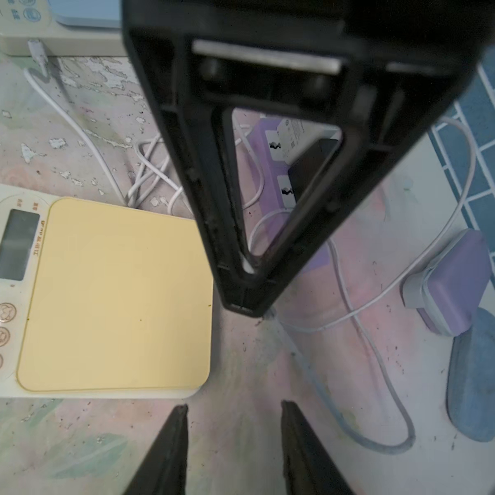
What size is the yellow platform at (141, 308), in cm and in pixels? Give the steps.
True size ≈ 12.8 cm
Edge pixels: (33, 291), (211, 320)
Size in pixels = √((211 − 33)² + (320 − 291)²) = 180 px
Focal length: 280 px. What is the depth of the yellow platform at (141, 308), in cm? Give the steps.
Distance from the camera = focal length × true size ÷ size in pixels = 280 × 12.8 ÷ 180 = 19.9 cm
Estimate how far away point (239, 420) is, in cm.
25.0
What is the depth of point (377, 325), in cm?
34.1
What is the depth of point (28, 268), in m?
0.194
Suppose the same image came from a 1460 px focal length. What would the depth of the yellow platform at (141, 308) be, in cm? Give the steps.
Distance from the camera = focal length × true size ÷ size in pixels = 1460 × 12.8 ÷ 180 = 103.8 cm
